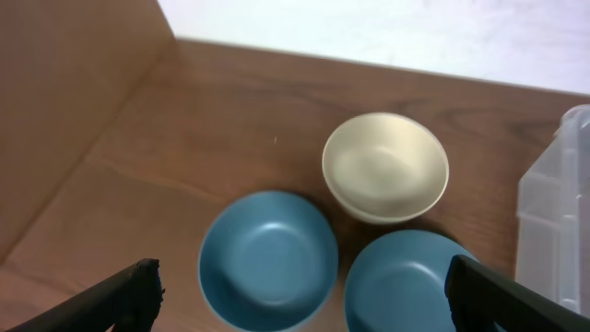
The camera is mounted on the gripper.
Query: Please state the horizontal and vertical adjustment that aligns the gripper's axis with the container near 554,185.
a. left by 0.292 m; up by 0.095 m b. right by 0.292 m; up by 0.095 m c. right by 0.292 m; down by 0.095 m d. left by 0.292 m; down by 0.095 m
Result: c. right by 0.292 m; down by 0.095 m
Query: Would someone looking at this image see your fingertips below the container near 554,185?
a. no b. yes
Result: b. yes
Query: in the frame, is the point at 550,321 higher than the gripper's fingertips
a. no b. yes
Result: a. no
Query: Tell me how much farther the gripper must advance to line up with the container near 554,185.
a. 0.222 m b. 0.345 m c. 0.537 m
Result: a. 0.222 m
